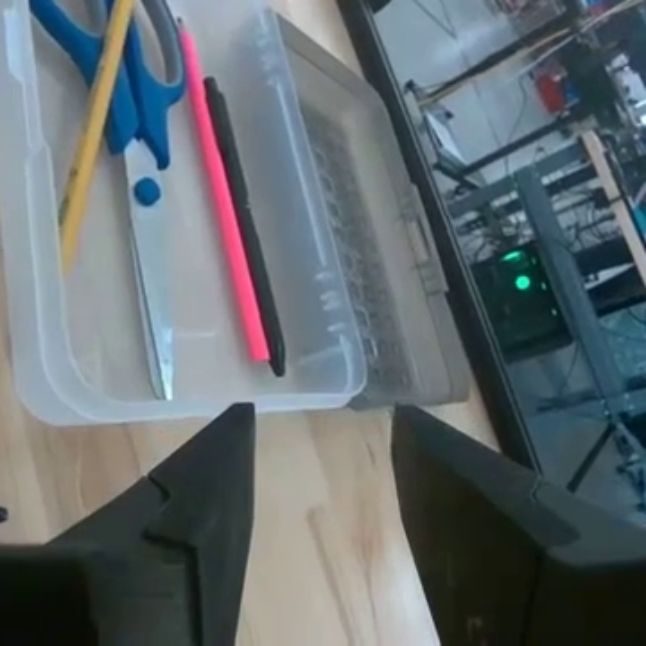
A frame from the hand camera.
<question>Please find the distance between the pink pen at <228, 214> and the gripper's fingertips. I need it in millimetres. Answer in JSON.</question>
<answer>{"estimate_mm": 158}</answer>
